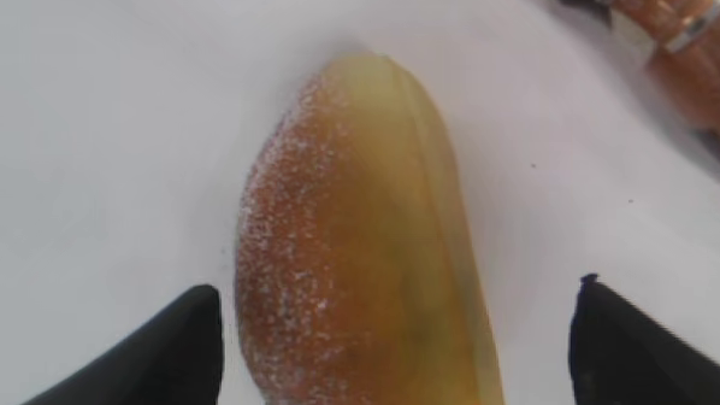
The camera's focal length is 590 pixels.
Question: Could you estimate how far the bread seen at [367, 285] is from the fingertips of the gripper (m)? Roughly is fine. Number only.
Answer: 0.01

